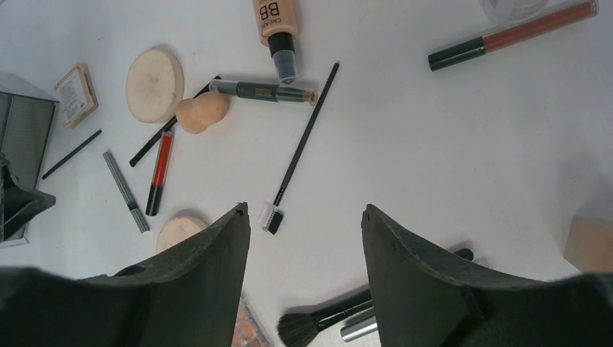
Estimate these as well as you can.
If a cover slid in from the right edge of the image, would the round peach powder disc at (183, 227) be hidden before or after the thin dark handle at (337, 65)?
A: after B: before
A: after
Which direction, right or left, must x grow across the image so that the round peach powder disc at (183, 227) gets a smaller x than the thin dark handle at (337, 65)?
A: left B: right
B: right
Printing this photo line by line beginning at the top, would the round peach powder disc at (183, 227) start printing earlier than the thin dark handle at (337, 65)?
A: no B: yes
A: no
